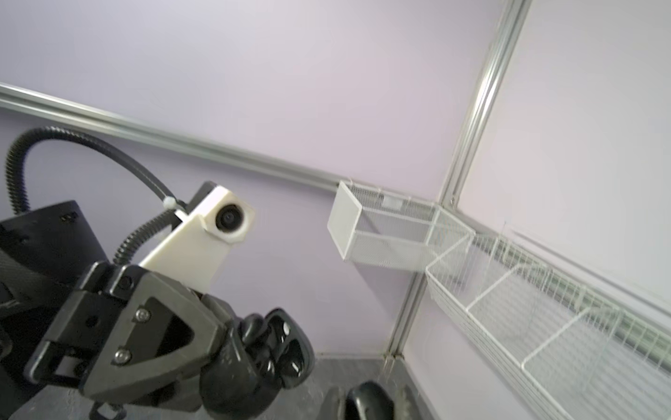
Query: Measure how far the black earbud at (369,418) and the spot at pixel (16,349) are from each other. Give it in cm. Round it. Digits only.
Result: 20
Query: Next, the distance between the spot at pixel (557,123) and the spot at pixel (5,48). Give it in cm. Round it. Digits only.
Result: 87
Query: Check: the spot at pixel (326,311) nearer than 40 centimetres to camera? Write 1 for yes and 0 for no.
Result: 0
